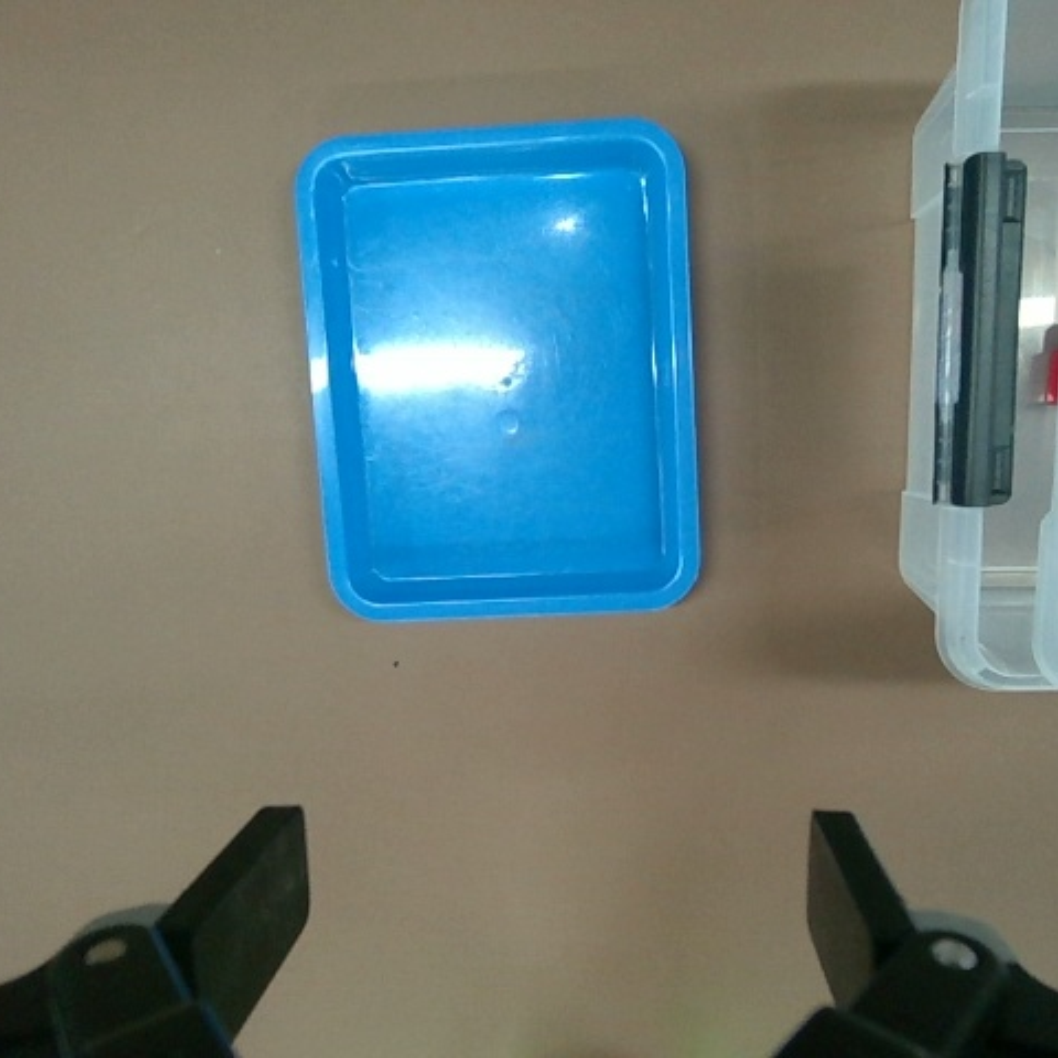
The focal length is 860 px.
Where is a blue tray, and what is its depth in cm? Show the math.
Pixel: (338, 378)
Endpoints: (489, 128), (513, 616)
Apparent span = √((513 - 489)² + (616 - 128)²) = 489 px
True span ≈ 33.5 cm
Depth = focal length · true span / apparent span = 860 · 33.5 / 489 = 58.9 cm
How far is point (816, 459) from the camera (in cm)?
62.0
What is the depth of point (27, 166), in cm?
60.0
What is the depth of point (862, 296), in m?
0.603
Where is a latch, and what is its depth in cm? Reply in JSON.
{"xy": [988, 331], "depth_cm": 44.1}
